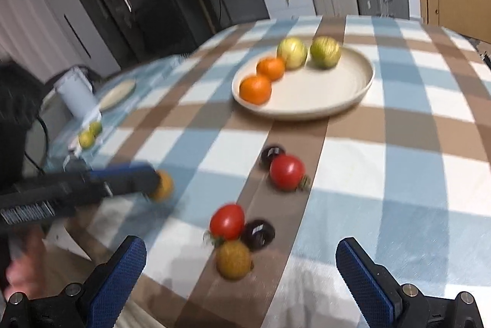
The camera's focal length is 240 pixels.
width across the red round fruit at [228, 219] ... 2.8cm
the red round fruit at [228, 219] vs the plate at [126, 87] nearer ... the red round fruit
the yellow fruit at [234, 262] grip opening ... 2.7cm
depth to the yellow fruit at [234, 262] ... 16.7cm
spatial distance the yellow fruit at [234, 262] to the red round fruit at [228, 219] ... 3.6cm
